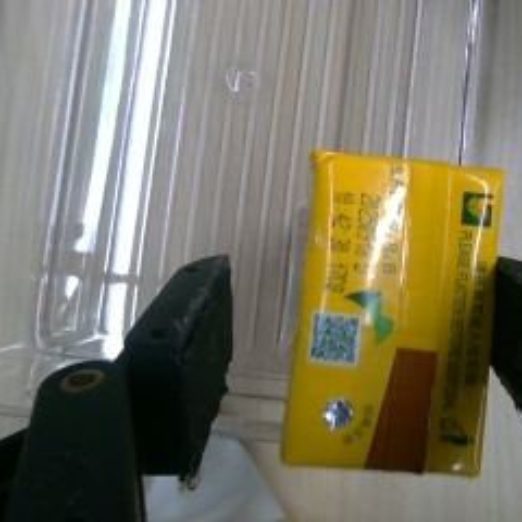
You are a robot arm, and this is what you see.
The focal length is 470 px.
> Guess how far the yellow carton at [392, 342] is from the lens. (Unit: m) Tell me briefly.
From the viewpoint of this photo, the yellow carton at [392, 342] is 0.095 m away.
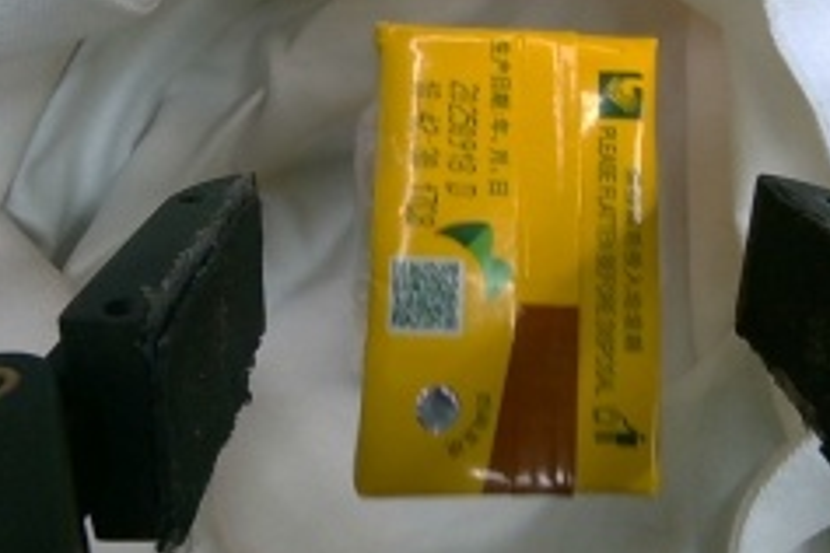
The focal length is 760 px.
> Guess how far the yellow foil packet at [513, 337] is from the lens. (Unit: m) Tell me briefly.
From the viewpoint of this photo, the yellow foil packet at [513, 337] is 0.099 m away.
